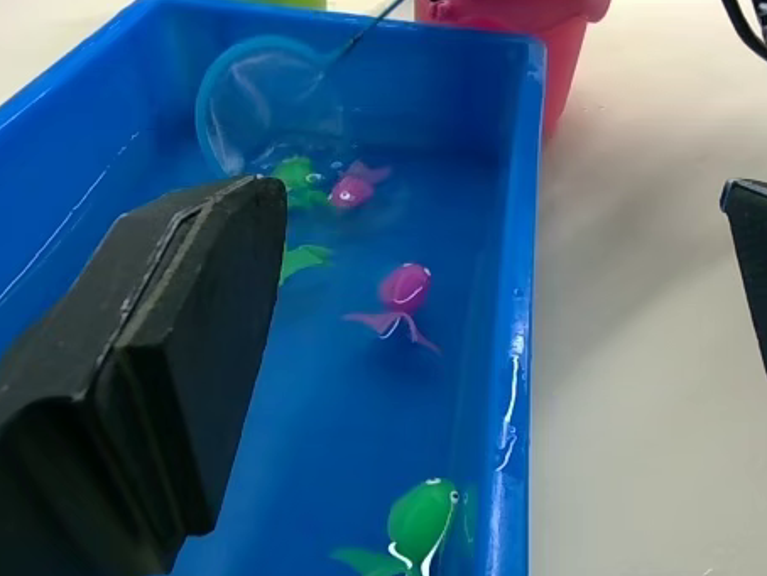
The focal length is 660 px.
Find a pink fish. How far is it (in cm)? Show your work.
Pixel: (406, 288)
Opposite edges: (391, 335), (409, 263)
Span in pixels = sqrt((409 - 391)^2 + (335 - 263)^2) = 74 px
Real span: about 2.8 cm
Depth = focal length * real span / span in pixels = 660 * 2.8 / 74 = 25.0 cm
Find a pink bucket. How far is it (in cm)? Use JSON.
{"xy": [548, 0], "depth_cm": 27.2}
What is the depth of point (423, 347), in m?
0.231
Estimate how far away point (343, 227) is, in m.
0.279
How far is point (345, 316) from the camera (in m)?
0.238
